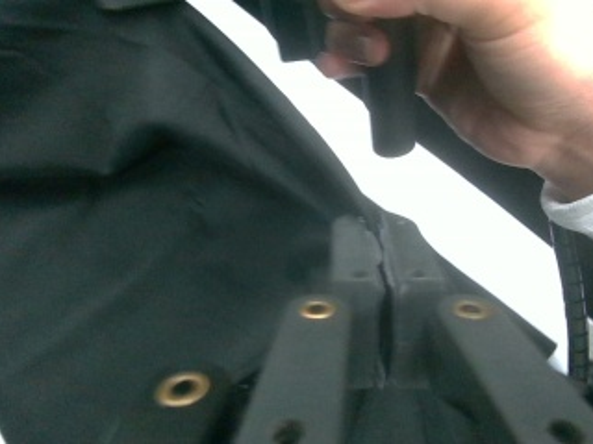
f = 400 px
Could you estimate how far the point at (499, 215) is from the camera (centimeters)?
37.3 centimeters
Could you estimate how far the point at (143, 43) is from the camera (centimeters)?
30.6 centimeters
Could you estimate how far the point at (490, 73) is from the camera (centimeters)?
13.8 centimeters
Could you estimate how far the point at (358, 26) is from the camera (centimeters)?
14.4 centimeters
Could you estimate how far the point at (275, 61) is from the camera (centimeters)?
40.5 centimeters
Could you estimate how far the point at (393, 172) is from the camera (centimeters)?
36.2 centimeters
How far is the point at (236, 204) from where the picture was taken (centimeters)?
29.2 centimeters
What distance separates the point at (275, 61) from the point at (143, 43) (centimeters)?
13.8 centimeters
